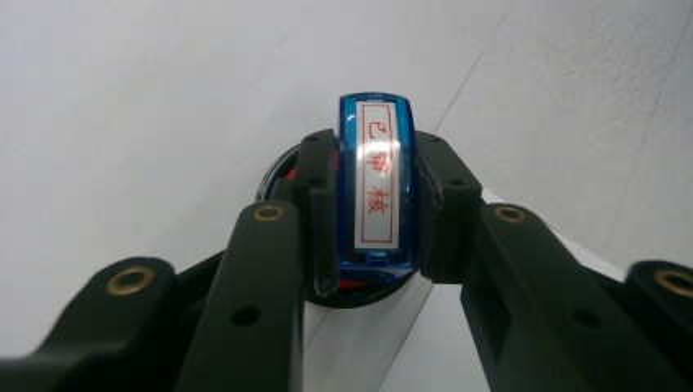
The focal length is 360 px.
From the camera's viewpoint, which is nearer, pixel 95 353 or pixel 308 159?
pixel 95 353

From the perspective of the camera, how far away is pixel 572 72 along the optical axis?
185 mm

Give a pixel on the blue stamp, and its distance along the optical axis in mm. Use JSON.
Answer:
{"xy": [376, 191], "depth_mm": 99}

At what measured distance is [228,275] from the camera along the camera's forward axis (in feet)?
0.201

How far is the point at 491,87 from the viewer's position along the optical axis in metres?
0.177

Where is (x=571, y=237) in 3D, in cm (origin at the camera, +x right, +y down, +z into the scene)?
(10.0, 1.8, 15.6)

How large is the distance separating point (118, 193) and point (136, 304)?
107mm

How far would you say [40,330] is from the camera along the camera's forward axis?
0.126m

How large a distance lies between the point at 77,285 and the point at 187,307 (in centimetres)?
9.4

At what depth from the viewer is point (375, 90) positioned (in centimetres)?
17.0

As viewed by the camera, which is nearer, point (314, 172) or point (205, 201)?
point (314, 172)

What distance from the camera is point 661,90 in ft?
0.613

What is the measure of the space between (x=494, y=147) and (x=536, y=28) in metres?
0.081

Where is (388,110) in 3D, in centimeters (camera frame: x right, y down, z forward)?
(1.2, -2.6, 10.5)

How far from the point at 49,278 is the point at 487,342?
0.152 meters

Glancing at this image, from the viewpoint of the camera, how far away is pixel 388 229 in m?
0.099

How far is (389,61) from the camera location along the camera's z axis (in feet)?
0.575

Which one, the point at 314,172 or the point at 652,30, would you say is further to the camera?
the point at 652,30
